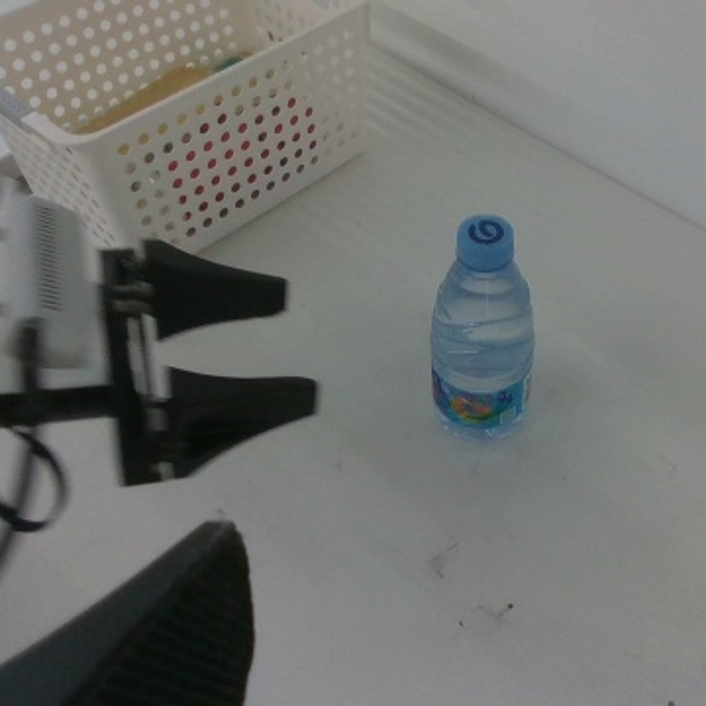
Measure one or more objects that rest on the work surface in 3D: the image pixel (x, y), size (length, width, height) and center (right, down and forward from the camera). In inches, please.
clear plastic water bottle: [481, 320]; [2.3, 1.4, 6.8]; [3.1, 0.0, 20.6] in

